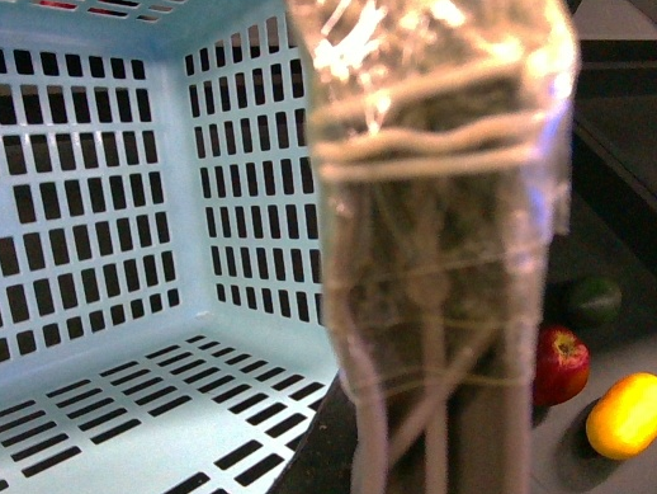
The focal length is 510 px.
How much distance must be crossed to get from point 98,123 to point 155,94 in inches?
1.64

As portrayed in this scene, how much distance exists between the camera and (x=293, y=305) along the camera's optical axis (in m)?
0.320

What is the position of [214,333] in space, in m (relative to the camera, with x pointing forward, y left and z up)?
(0.342, 0.076, -0.058)

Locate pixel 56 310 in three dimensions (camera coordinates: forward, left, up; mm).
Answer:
(299, 161, -37)

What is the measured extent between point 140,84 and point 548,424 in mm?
525

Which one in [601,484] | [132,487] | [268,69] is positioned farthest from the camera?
[601,484]

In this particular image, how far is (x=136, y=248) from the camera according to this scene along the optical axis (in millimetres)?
328

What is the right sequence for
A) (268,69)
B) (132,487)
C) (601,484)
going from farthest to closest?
(601,484) > (268,69) > (132,487)

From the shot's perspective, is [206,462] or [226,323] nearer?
[206,462]

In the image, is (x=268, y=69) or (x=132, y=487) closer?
(x=132, y=487)

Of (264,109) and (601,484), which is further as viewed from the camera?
(601,484)

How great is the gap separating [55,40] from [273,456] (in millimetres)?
246

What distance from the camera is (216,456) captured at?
0.230 m

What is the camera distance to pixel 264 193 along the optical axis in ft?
1.022

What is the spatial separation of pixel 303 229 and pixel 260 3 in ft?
0.409

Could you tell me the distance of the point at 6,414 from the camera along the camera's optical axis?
0.266 meters

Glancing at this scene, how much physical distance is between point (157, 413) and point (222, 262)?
11.5 cm

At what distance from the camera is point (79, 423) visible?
257mm

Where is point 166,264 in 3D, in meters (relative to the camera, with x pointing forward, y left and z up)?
(0.351, 0.112, -0.012)

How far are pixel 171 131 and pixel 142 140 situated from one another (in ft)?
0.065

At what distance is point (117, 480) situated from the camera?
0.219 meters

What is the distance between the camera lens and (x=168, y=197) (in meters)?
0.335

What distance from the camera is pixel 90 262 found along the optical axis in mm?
311
